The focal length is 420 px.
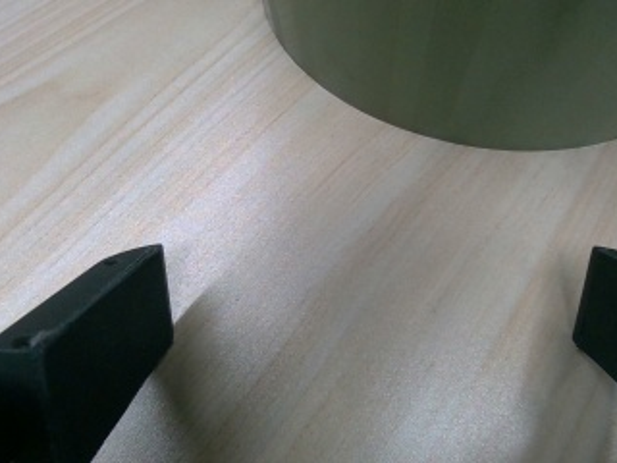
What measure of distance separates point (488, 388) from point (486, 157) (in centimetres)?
6.4

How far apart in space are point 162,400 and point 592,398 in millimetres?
94

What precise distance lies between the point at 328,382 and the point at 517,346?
0.04 metres

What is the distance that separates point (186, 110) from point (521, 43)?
9.4 cm

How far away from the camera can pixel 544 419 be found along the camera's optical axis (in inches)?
3.39

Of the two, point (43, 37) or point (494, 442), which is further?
point (43, 37)

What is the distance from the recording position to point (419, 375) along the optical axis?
0.09m

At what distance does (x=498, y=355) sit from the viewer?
0.304 ft

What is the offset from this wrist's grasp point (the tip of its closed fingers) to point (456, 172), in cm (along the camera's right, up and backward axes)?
(2.5, 2.4, -0.3)

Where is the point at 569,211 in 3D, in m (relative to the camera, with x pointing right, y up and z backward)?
(0.071, 0.005, -0.108)

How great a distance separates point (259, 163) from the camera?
0.12 metres

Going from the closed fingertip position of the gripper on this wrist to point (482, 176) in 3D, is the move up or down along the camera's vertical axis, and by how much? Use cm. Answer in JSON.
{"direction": "up", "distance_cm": 2.3}

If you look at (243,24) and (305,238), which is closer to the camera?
(305,238)

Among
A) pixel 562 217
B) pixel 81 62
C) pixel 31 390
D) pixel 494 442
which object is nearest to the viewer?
pixel 31 390

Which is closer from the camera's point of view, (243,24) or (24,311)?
(24,311)

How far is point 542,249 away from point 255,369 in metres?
0.08

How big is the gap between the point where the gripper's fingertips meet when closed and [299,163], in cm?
3.4

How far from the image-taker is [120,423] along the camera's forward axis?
0.09 metres

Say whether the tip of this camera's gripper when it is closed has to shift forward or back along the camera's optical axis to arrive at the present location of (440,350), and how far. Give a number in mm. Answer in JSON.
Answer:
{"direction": "back", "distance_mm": 18}

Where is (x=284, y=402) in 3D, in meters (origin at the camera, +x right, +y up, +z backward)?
(-0.005, -0.037, -0.091)

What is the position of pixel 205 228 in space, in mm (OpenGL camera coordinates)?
(-27, 1, -112)

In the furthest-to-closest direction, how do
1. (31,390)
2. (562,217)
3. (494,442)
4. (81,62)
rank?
(81,62), (562,217), (494,442), (31,390)

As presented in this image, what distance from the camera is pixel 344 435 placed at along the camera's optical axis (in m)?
0.09

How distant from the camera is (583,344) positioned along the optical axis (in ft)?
0.30

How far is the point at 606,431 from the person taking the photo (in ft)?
0.28

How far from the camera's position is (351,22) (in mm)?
102
